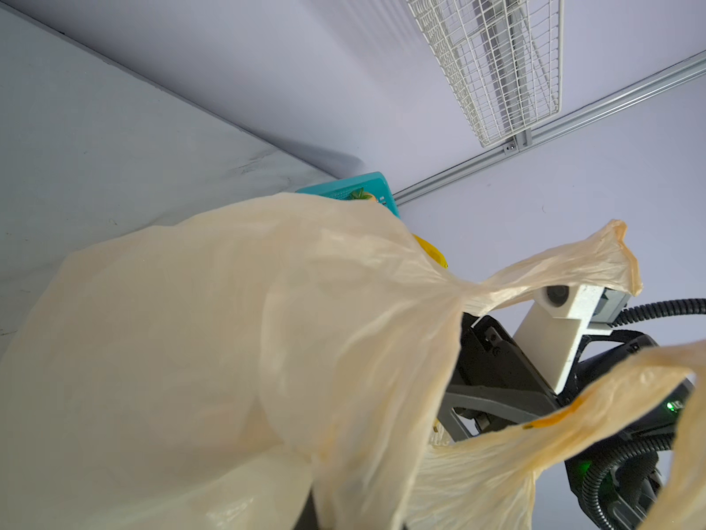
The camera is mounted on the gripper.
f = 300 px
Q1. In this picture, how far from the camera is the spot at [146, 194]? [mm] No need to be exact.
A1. 326

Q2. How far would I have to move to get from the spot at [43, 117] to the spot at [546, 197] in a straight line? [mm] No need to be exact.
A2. 868

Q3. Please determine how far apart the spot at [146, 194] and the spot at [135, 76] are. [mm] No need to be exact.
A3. 141

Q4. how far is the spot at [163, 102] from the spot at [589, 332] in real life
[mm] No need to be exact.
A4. 487

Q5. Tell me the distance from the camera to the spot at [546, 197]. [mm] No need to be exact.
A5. 711

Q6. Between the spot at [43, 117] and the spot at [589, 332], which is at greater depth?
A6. spot at [43, 117]

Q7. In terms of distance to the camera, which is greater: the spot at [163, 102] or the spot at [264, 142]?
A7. spot at [264, 142]

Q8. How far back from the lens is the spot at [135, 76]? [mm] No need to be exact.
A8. 349

